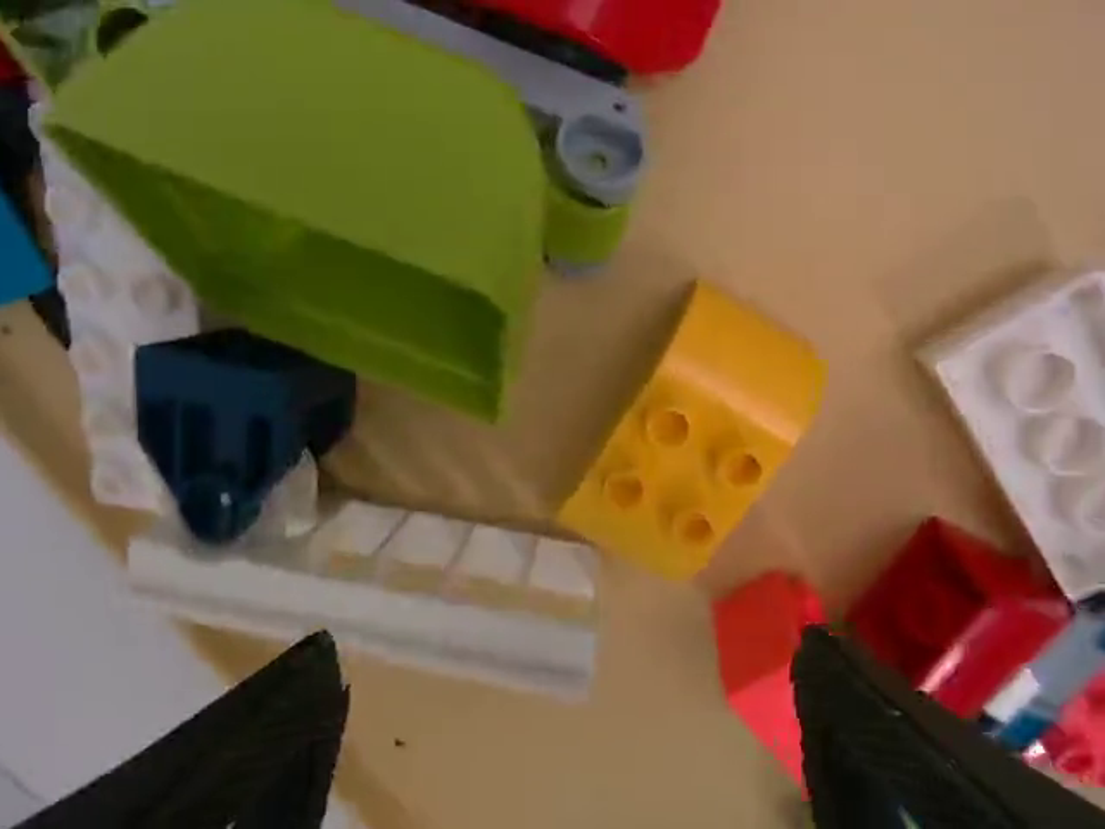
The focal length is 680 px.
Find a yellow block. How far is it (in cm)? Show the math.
Position in the image: (698, 432)
Endpoints: (629, 560), (771, 321)
Size in the image = sqrt((771 - 629)^2 + (560 - 321)^2) = 278 px
Physical size ≈ 5.8 cm
Distance from the camera = focal length * physical size / size in the image = 680 * 5.8 / 278 = 14.2 cm
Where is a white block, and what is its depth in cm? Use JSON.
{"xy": [373, 596], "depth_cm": 13.2}
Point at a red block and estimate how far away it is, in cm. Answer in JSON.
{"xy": [760, 650], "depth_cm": 14.6}
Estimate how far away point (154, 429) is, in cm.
13.0
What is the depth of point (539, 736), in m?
0.19
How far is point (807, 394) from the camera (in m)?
0.13
